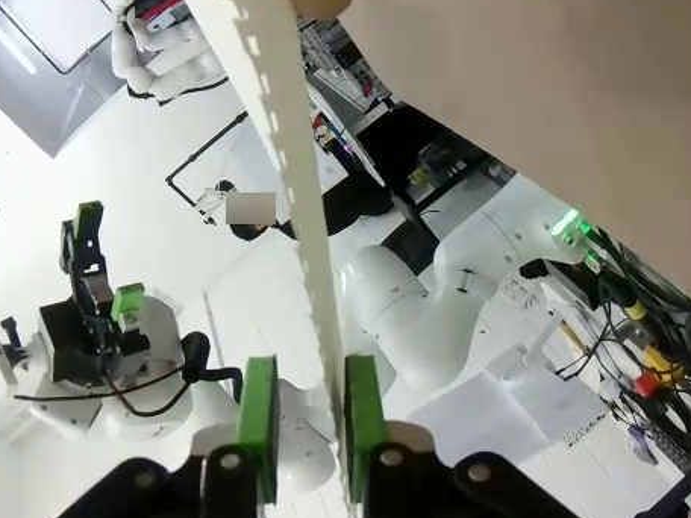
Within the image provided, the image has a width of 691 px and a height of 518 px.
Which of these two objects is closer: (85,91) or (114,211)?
(114,211)

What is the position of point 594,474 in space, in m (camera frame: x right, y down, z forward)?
(0.666, 0.578, 1.291)

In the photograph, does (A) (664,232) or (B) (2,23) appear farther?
(B) (2,23)

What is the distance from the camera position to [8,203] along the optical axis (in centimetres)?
314.4

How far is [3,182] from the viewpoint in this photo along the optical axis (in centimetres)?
302.2

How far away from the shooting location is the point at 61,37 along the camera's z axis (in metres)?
3.076

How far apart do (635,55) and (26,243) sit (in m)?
3.657

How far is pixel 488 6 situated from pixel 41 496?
11.832ft

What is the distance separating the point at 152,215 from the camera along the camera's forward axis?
314.6 cm

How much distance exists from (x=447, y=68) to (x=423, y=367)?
39.4cm

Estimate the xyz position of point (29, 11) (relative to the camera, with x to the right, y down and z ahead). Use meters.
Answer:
(-2.060, -1.610, 2.926)

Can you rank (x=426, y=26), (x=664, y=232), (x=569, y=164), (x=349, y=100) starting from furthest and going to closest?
(x=349, y=100) → (x=426, y=26) → (x=569, y=164) → (x=664, y=232)

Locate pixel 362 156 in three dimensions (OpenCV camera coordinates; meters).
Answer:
(0.069, -0.398, 2.126)

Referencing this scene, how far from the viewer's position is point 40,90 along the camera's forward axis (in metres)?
3.289

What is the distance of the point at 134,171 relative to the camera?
3127mm

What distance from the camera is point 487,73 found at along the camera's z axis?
457 mm

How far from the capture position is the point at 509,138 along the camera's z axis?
535mm

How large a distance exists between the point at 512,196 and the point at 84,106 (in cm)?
372.9

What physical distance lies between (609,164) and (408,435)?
33.1cm

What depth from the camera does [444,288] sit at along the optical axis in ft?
2.493

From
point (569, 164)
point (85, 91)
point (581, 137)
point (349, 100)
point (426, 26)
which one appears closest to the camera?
point (581, 137)

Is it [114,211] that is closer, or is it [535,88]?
[535,88]

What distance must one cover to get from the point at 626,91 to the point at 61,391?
50.1 centimetres
